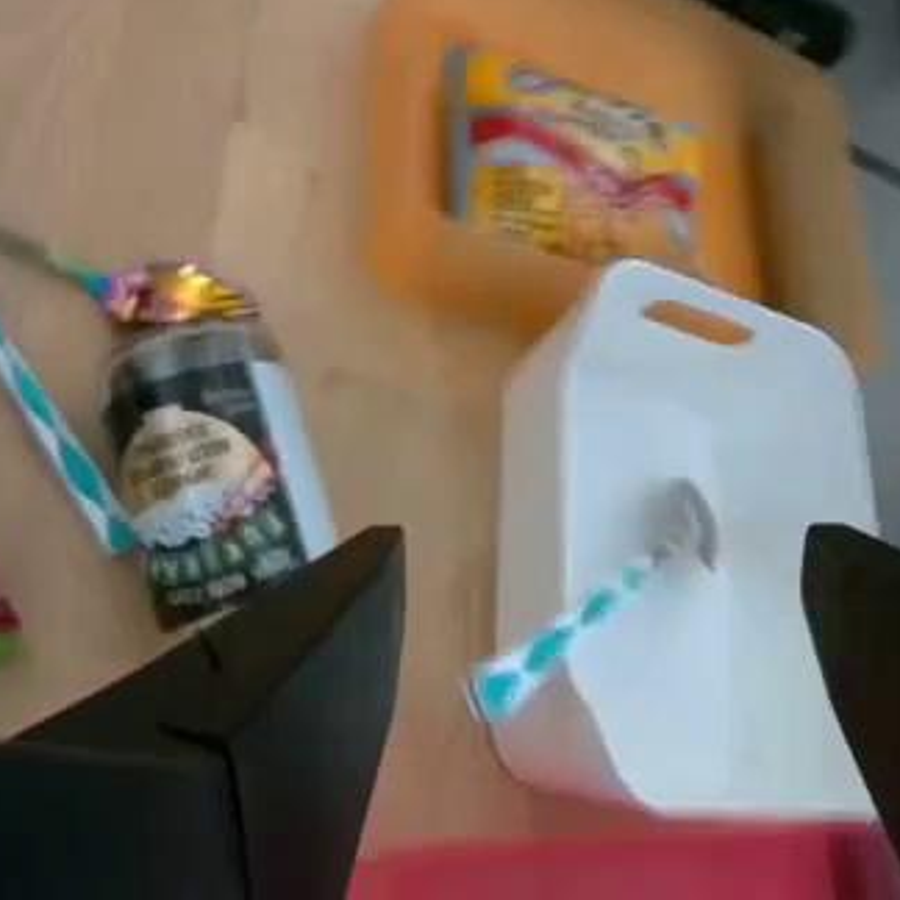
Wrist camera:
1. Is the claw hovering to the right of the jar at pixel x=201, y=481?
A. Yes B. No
A.
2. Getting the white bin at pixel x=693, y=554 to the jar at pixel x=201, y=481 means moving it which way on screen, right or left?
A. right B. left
B.
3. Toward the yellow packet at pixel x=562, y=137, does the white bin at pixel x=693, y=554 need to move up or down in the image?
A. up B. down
A.
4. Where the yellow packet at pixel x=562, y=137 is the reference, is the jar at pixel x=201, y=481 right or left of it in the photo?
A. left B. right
A.
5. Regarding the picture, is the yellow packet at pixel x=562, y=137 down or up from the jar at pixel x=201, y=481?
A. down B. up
B.
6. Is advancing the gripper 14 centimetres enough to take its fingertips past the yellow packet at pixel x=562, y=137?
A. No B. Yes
A.
